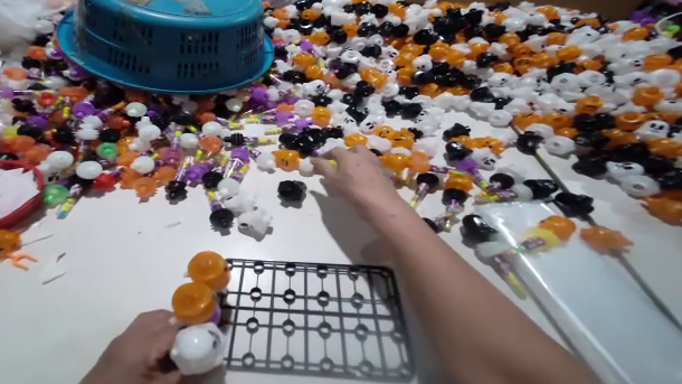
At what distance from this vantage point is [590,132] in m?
0.68

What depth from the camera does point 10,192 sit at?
1.339ft

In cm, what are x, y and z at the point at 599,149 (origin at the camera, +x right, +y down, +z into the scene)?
(41.9, -10.3, 67.6)

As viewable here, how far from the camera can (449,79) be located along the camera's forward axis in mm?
733

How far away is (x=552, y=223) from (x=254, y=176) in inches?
15.73

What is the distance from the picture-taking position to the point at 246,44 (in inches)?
20.66

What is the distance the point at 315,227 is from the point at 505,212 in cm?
27.0

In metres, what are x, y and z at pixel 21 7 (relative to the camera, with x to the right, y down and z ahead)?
(-0.598, -0.446, 0.486)

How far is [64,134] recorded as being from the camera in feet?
1.46

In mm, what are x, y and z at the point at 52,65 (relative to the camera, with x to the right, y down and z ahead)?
(-552, -311, 541)

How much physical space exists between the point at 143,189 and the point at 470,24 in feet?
2.63

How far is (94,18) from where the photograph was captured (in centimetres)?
39.4

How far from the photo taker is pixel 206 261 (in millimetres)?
315

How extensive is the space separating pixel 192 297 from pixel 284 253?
6.72 inches

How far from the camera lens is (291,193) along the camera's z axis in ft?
1.65

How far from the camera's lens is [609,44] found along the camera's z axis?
0.74 m
